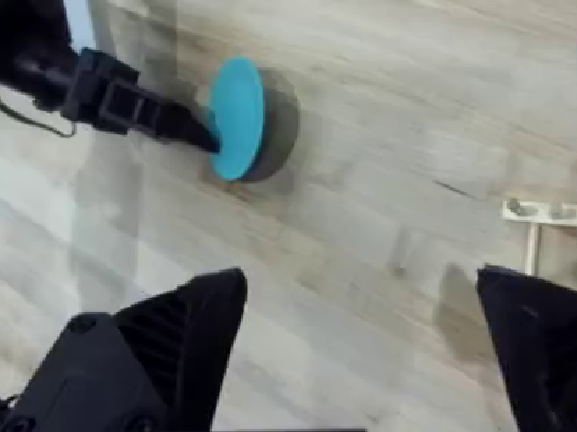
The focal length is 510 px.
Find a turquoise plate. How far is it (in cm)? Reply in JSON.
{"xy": [237, 119], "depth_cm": 48.2}
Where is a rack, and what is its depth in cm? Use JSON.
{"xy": [548, 213], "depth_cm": 38.2}
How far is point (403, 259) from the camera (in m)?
0.44
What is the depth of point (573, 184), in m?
0.39
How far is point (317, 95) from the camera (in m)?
0.48
